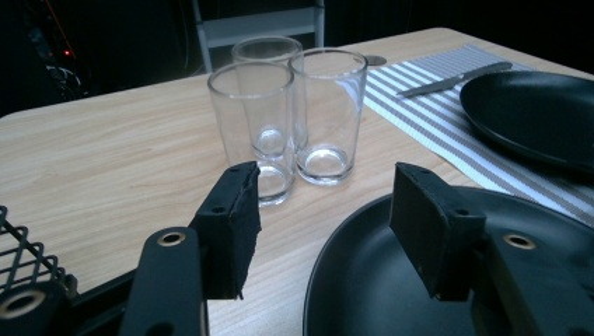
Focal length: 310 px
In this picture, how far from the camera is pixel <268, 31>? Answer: ~183.4 cm
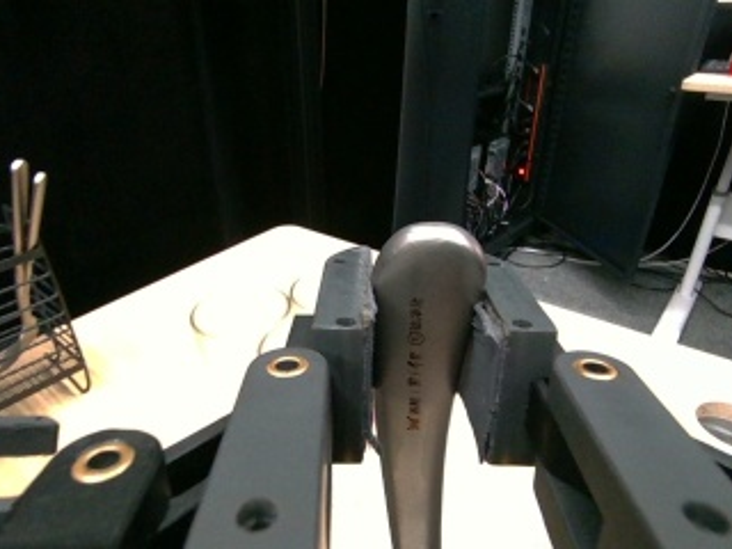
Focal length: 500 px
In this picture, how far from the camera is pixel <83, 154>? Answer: ~112.9 cm
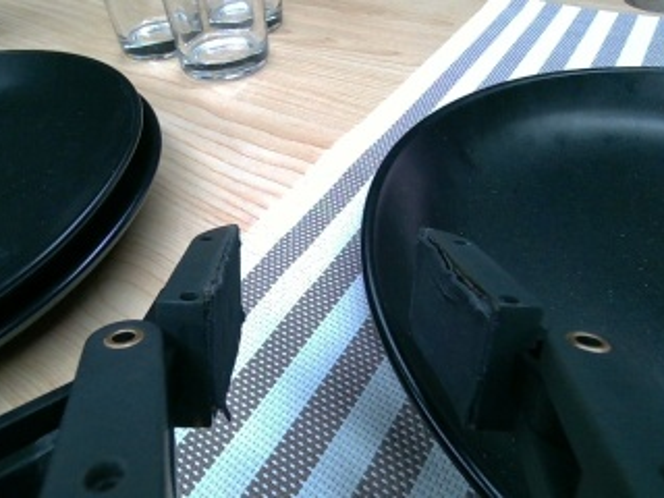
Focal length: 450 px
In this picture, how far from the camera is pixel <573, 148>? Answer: ~19.1 cm
